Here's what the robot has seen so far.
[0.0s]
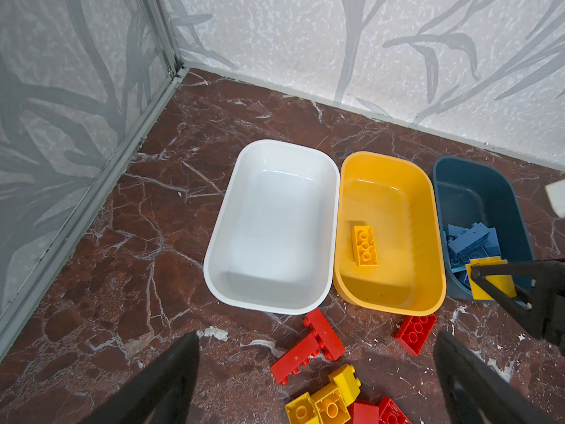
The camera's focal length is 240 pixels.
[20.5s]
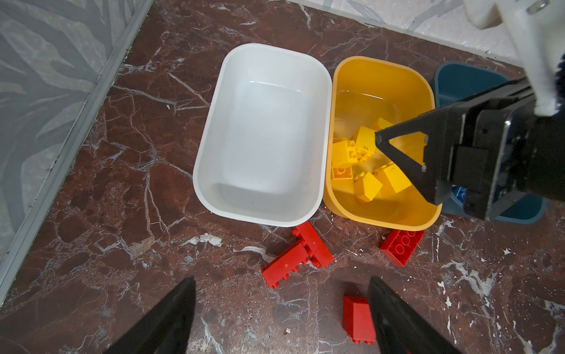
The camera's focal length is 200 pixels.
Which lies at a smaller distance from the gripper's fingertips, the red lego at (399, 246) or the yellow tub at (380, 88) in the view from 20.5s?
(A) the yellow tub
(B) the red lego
B
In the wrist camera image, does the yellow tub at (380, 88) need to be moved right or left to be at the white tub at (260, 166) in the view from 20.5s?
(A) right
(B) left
B
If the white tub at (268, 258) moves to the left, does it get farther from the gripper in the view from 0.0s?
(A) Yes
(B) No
A
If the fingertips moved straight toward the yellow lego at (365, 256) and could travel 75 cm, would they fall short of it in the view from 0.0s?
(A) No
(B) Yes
A
